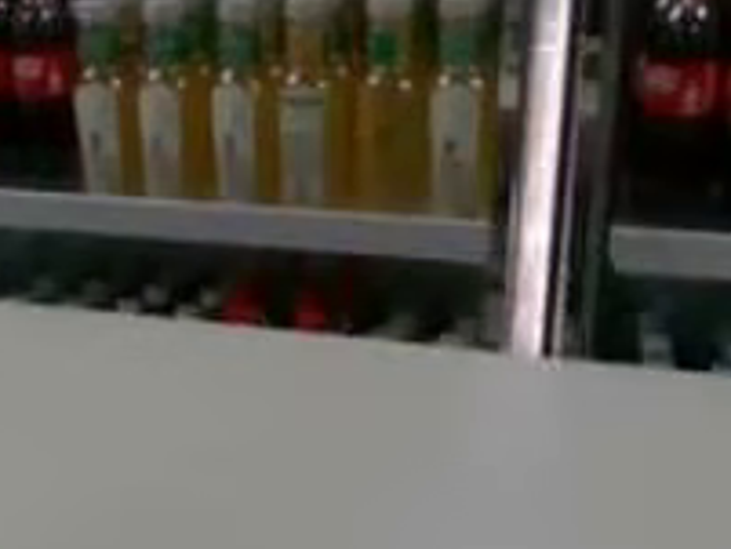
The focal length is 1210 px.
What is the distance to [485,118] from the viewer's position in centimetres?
112.8

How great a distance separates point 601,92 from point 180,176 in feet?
1.387

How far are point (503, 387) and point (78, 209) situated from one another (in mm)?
750

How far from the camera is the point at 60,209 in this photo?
4.038ft

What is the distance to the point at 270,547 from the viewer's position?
0.435 m

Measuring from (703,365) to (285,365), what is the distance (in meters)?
0.757

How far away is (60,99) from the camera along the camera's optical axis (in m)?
1.235

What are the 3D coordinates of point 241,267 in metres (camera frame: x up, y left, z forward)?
(0.007, 0.149, 1.420)

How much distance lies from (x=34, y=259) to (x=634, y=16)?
2.577 ft

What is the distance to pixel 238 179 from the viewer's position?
3.934 feet

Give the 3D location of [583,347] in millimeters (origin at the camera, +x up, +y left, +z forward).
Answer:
(-67, -192, 1103)

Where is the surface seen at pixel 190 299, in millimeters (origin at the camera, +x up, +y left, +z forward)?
(-31, 207, 1403)

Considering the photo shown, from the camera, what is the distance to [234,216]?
1178 millimetres

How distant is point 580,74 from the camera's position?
1004 mm

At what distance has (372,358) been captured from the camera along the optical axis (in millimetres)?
609

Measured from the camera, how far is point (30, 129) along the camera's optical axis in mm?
1258

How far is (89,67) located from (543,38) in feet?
1.556

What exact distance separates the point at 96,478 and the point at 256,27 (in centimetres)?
75.9
